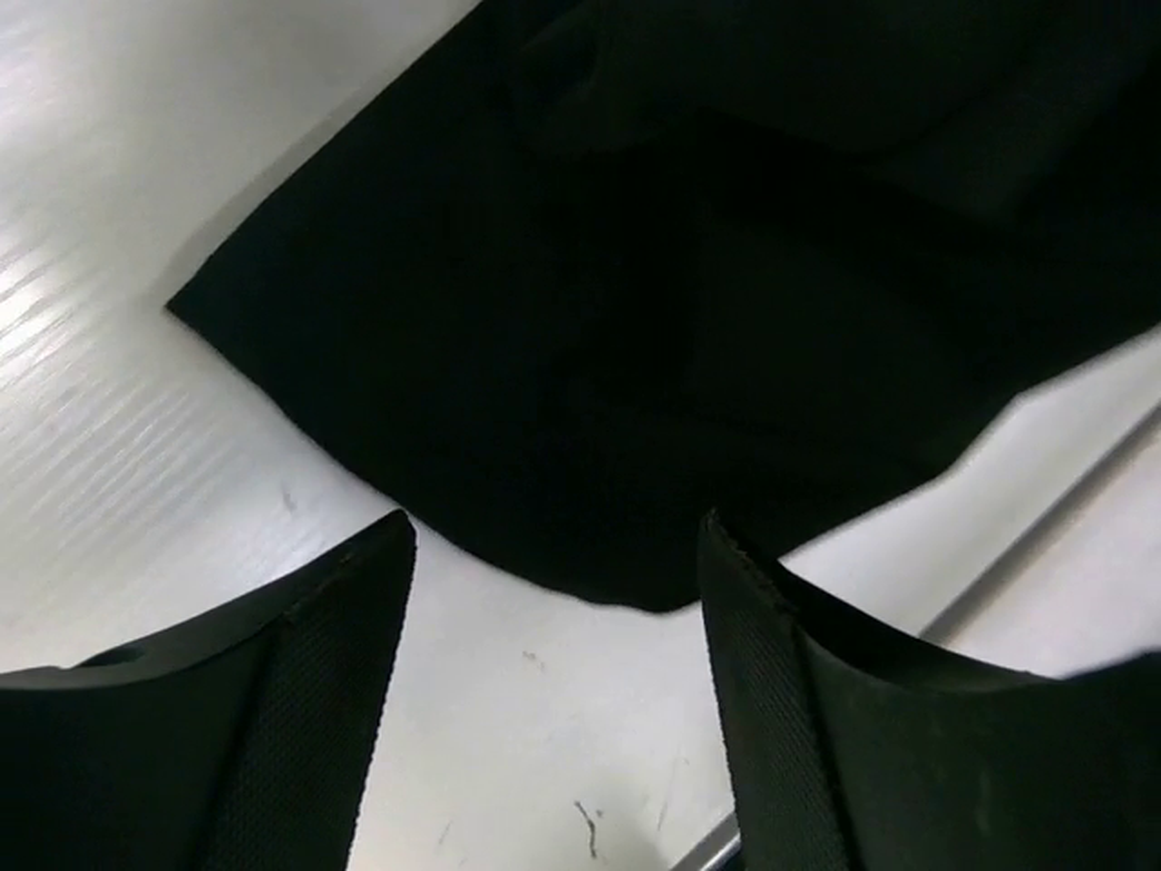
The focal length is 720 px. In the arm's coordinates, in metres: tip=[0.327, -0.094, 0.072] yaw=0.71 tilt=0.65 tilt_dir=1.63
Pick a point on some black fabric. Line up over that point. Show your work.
Black fabric: at (639, 267)
Where the gripper would land: (471, 430)
Gap right in the image ~ 0.049 m
Gap up in the image ~ 0.043 m
Image right, in the arm's axes = (cos(yaw), sin(yaw)) = (cos(0.71), sin(0.71)) = (0.758, 0.652)
Image up, in the arm's axes = (-sin(yaw), cos(yaw)) = (-0.652, 0.758)
Move = gap right * image right + gap up * image up = 0.049 * (0.758, 0.652) + 0.043 * (-0.652, 0.758) = (0.009, 0.065) m
Goal = tip + move = (0.327, -0.094) + (0.009, 0.065) = (0.336, -0.029) m
Length of the move = sqrt(0.009**2 + 0.065**2) = 0.066 m
Lined up to begin with (within 0.02 m)? 0.066 >= 0.02, so no
